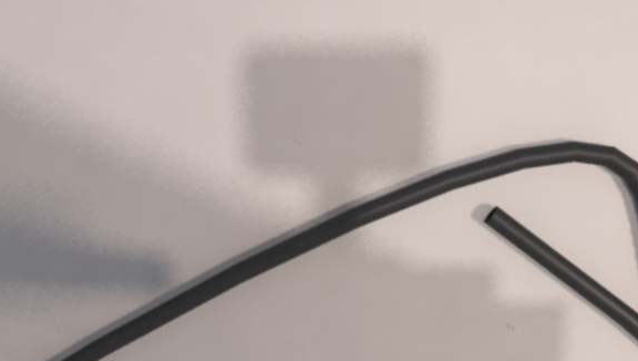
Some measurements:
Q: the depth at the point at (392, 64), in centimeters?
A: 21.0 cm
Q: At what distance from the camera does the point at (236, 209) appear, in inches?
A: 8.6 in
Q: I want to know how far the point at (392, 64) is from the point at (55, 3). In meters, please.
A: 0.106 m
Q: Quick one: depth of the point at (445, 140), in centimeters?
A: 21.1 cm
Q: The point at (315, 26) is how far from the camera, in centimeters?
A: 21.1 cm
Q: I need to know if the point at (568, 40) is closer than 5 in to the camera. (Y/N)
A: N
